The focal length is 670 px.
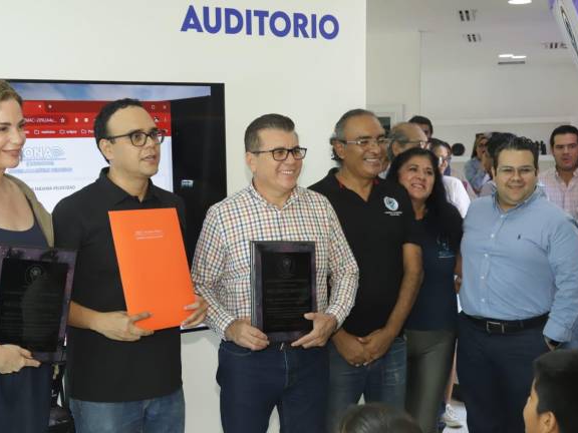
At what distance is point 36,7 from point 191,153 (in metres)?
0.97

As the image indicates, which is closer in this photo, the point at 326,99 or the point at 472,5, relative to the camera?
the point at 326,99

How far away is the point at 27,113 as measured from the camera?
2899 millimetres

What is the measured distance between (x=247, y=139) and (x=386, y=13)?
5.53 m

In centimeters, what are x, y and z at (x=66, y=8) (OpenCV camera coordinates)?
(-103, -97, 305)

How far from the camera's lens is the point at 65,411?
271 cm

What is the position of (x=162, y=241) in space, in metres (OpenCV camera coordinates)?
(-0.45, 0.09, 2.35)

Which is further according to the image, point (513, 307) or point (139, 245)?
point (513, 307)

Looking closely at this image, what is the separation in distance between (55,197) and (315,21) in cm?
172

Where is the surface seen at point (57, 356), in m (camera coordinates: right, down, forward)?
(-0.71, 0.43, 2.01)

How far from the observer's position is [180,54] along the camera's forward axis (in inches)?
132

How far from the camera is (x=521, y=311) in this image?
3063mm

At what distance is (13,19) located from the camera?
2.93 metres

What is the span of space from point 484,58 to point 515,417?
411 inches

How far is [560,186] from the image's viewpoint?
540 centimetres

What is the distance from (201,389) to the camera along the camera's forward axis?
357 centimetres

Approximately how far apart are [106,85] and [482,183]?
4995 mm

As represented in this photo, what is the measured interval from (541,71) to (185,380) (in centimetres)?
1301

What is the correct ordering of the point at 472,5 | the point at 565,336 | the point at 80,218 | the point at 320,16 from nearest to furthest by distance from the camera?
the point at 80,218
the point at 565,336
the point at 320,16
the point at 472,5

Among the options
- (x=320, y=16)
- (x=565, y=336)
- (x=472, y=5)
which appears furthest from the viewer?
(x=472, y=5)

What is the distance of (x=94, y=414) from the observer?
7.50 ft

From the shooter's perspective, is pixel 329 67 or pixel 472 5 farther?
pixel 472 5

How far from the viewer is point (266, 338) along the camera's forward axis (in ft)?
8.33
